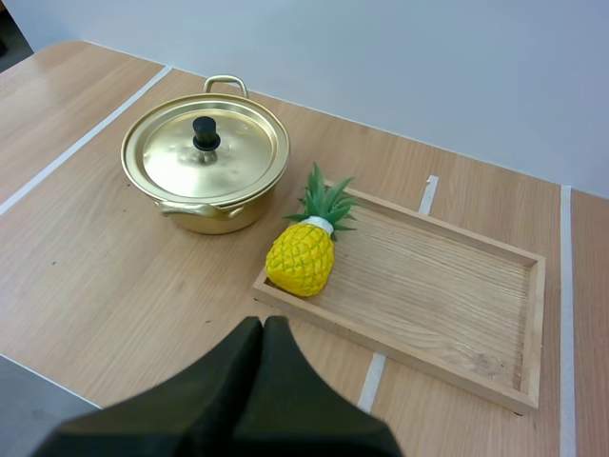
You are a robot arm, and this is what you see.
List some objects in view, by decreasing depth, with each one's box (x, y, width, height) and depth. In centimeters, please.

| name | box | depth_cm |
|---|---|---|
| gold pot | [122, 75, 167, 159] | 36.8 |
| wooden tray | [253, 189, 292, 225] | 36.2 |
| yellow toy pineapple | [265, 164, 92, 132] | 31.9 |

